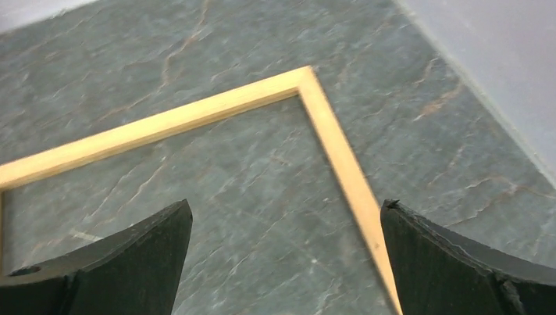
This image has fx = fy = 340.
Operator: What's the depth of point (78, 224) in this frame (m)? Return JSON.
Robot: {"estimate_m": 0.305}
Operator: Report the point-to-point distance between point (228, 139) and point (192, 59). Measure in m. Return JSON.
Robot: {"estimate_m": 0.114}
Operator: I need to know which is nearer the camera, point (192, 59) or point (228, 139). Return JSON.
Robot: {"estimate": "point (228, 139)"}
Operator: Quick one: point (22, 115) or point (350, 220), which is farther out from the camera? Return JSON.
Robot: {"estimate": "point (22, 115)"}
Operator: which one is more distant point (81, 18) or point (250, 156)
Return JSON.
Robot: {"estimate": "point (81, 18)"}
